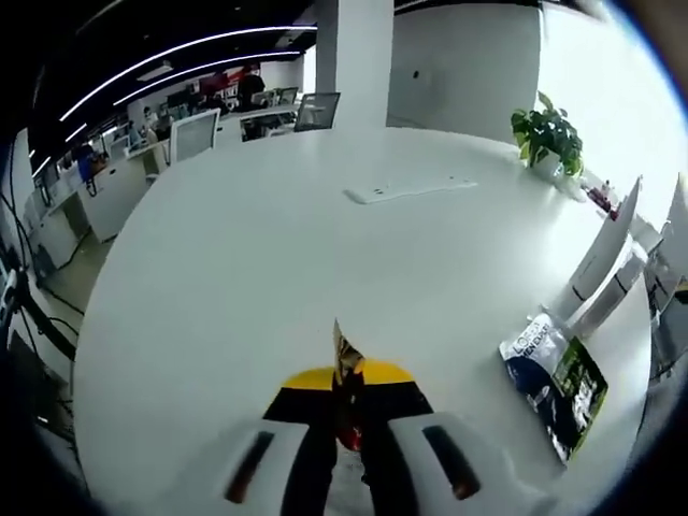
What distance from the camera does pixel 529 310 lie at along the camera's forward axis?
179mm

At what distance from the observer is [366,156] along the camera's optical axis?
19.44 inches

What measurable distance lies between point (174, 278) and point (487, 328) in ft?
1.06

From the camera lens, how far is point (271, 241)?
25.1cm

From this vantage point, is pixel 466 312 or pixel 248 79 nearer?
pixel 466 312

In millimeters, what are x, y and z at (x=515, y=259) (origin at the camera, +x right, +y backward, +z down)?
(218, -238, 2)

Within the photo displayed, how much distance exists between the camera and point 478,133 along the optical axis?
6.628 feet

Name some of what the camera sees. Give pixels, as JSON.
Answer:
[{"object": "crinkly gold foil sachet", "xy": [345, 371]}]

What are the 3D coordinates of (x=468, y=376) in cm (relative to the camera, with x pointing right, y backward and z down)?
(9.1, -13.7, 9.0)

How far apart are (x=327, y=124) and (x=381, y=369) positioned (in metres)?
2.00

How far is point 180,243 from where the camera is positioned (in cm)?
24.6

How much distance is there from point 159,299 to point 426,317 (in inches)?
10.51

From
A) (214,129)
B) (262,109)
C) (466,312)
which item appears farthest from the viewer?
(262,109)

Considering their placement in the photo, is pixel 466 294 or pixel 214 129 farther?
pixel 214 129

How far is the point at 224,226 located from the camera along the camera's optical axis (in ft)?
0.90

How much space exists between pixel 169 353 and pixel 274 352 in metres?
0.10

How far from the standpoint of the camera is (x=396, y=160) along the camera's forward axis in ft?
1.57

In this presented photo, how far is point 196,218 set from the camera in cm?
29.1
